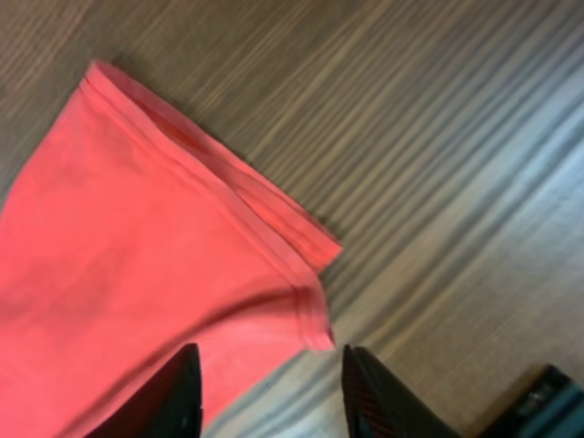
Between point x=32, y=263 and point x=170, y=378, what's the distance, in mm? About 214 mm
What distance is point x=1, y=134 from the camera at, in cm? About 22.6 cm
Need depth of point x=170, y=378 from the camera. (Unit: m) About 0.072 m
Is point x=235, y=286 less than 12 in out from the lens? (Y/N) Y
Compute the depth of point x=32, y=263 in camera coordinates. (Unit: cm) About 23.6 cm
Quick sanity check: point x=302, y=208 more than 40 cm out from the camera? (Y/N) N
